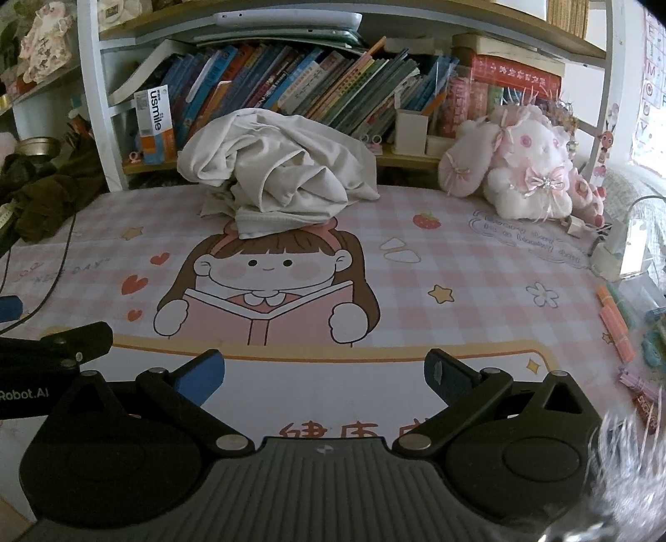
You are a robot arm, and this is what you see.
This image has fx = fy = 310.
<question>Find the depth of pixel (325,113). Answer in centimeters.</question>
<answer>Pixel (325,113) sits about 47.9 centimeters away.</answer>
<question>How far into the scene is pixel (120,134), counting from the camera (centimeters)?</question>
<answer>It's about 46.5 centimeters away.</answer>
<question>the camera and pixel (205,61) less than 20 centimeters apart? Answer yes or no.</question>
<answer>no</answer>
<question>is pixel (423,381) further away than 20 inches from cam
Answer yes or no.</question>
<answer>no</answer>
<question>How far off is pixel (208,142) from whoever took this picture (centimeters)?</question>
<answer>I'd say 29.1 centimeters.</answer>
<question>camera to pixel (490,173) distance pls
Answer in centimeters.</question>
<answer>Depth: 37.4 centimeters.</answer>
